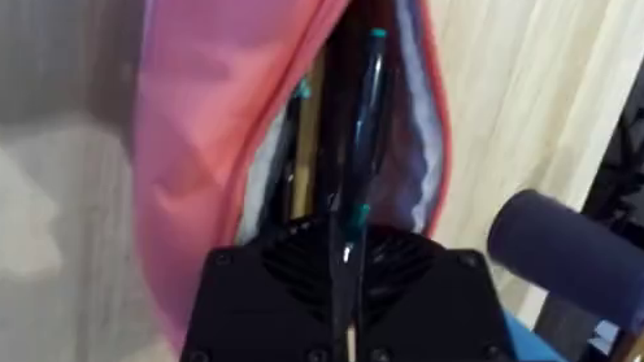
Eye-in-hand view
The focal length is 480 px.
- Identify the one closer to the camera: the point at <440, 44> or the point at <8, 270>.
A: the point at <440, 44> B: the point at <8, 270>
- B
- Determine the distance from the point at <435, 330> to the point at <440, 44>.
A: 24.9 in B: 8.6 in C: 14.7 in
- B
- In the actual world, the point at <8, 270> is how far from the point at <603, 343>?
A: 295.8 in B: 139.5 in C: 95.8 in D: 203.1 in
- B
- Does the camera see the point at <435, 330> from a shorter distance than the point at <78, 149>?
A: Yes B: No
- A
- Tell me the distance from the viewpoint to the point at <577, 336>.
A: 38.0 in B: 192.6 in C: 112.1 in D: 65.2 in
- C
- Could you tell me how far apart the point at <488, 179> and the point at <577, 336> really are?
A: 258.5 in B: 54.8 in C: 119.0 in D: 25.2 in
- C
